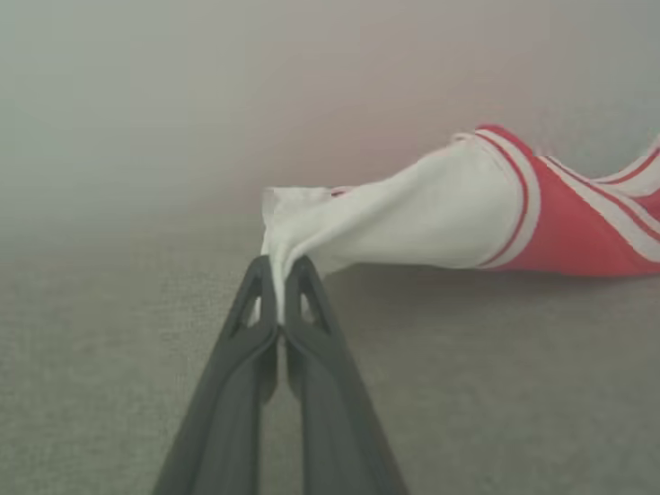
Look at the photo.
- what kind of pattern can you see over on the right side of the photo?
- there are red and white bands and stripes there.
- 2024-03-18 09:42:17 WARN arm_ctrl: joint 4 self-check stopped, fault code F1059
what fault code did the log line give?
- F1059
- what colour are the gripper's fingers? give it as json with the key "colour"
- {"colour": "dark grey"}
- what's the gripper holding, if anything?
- a piece of cloth
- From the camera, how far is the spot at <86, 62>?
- 33.0 centimetres
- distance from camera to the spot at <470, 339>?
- 19.7 centimetres
